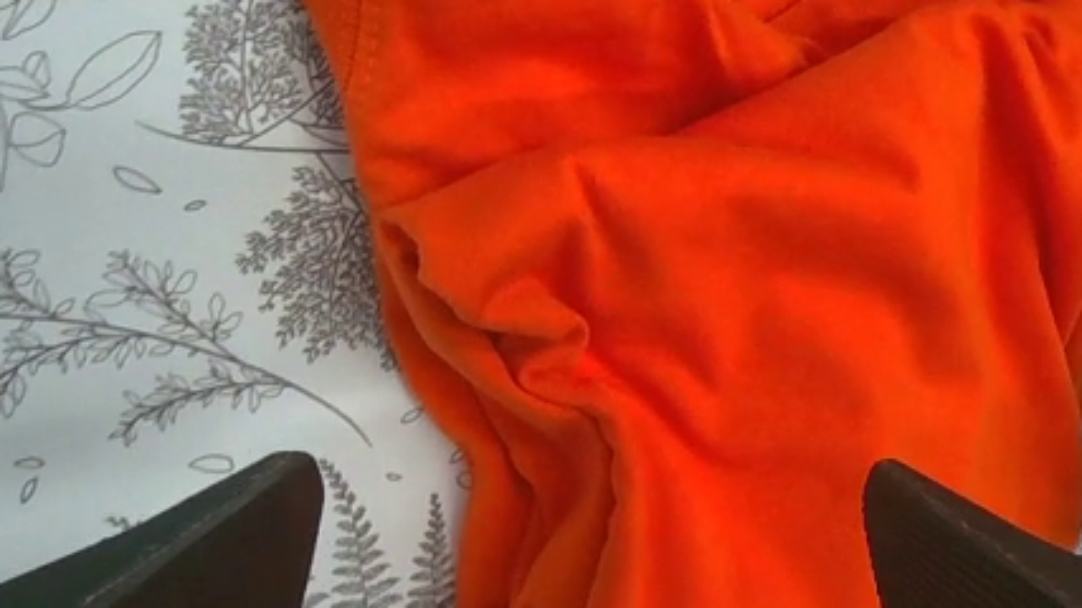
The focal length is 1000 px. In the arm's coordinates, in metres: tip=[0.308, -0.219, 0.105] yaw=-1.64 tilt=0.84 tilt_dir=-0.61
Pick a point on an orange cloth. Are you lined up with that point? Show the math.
Orange cloth: pixel (746, 198)
Going straight down, the gripper lands at: (406, 382)
Gap right in the picture ~ 0.054 m
Gap up in the picture ~ 0.041 m
Picture right, in the arm's axes = (cos(yaw), sin(yaw)) = (cos(-1.64), sin(-1.64)) = (-0.069, -0.998)
Picture up, in the arm's axes = (-sin(yaw), cos(yaw)) = (0.998, -0.069)
Move = gap right * picture right + gap up * picture up = 0.054 * (-0.069, -0.998) + 0.041 * (0.998, -0.069) = (0.037, -0.057) m
Goal = tip + move = (0.308, -0.219) + (0.037, -0.057) = (0.345, -0.276) m
Distance to move = sqrt(0.037**2 + (-0.057)**2) = 0.068 m
Lined up (within 0.02 m)? 0.068 >= 0.02, so no
